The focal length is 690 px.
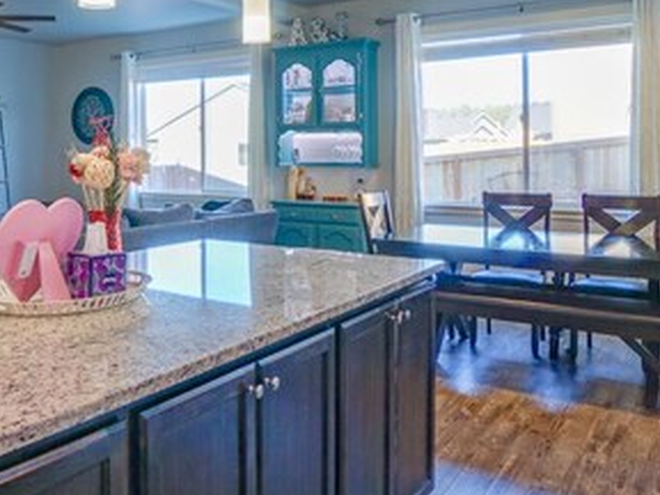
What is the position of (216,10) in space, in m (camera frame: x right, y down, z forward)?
(-1.02, -2.15, 5.99)

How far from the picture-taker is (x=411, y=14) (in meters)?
5.89

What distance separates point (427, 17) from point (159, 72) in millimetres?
2902

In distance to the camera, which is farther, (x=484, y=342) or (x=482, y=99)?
(x=482, y=99)

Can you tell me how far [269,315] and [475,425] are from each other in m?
2.08

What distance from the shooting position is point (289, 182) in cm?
658

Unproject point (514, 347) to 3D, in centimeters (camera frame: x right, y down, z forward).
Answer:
(113, 62, 493)

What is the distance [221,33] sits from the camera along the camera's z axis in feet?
22.0

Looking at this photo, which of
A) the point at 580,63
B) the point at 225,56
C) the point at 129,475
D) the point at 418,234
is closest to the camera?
the point at 129,475

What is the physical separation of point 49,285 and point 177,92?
5917 millimetres

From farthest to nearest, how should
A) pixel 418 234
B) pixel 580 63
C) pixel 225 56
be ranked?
1. pixel 225 56
2. pixel 580 63
3. pixel 418 234

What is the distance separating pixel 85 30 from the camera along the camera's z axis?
695 cm

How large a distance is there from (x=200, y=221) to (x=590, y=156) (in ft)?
9.96

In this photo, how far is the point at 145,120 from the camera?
7.30 meters

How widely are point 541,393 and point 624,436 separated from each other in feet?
1.82

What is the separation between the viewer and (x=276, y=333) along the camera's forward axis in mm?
1598

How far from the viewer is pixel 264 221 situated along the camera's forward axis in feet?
16.8

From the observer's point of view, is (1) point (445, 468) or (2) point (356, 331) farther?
(1) point (445, 468)

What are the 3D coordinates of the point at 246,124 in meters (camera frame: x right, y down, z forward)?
(-0.86, -1.24, 6.84)

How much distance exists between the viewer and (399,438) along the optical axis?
2.33m

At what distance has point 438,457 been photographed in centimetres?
317

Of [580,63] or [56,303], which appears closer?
[56,303]

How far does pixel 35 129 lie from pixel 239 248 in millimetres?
5937
